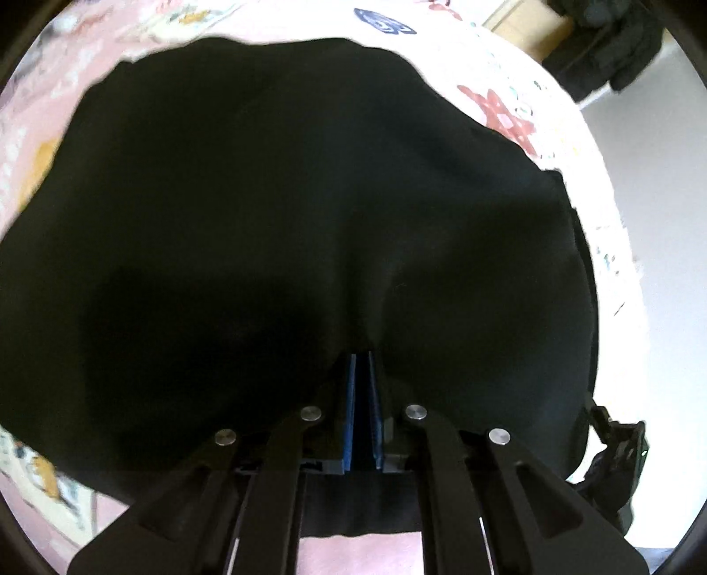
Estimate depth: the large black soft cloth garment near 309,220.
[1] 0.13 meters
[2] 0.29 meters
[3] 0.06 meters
[1] 0.13 meters
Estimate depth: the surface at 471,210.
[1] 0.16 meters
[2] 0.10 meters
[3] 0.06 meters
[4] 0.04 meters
[1] 0.16 meters
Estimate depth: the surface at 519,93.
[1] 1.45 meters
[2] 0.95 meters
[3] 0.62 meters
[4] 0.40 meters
[4] 0.40 meters
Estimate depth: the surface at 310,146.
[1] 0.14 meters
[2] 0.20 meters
[1] 0.14 meters
